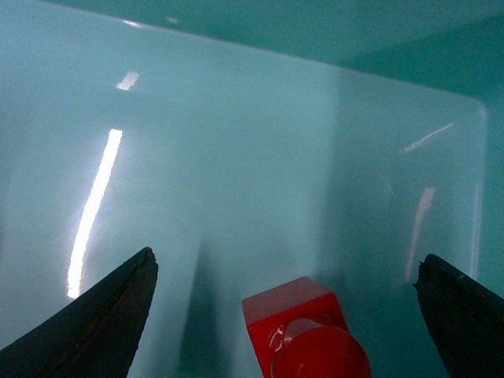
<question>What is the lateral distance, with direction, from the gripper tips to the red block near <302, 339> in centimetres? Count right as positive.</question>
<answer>+0.3</answer>
